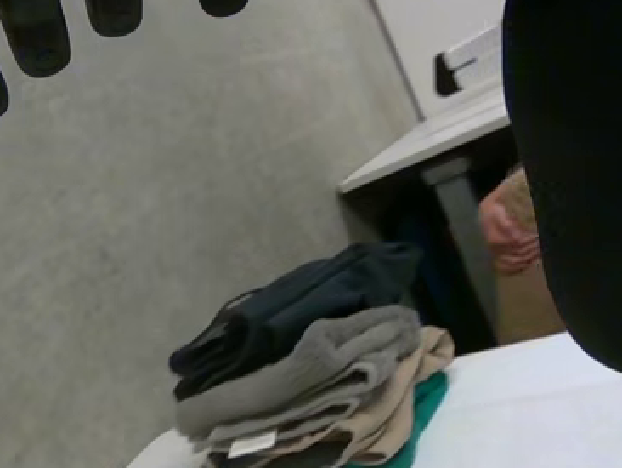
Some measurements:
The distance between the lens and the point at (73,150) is 101cm.
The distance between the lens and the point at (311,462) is 57cm.
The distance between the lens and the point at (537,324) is 134cm.
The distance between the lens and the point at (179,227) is 118cm.
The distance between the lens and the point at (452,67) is 218cm.
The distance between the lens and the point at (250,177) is 145cm.
